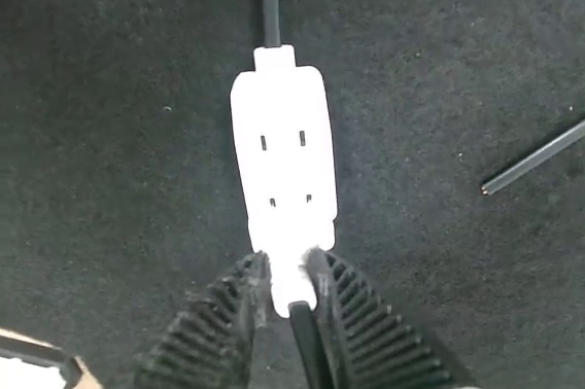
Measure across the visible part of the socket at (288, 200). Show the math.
Real size: about 7.7 cm
Edges: (273, 48), (299, 301)
Size in the image = sqrt((299 - 273)^2 + (301 - 48)^2) = 254 px
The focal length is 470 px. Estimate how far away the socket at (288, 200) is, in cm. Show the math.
Distance = focal length * real size / size in the image = 470 * 7.7 / 254 = 14.2 cm
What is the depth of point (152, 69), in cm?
14.9
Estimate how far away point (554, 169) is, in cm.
16.6
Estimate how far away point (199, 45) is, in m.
0.146
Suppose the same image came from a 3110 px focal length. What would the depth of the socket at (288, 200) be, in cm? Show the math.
Distance = focal length * real size / size in the image = 3110 * 7.7 / 254 = 94.3 cm
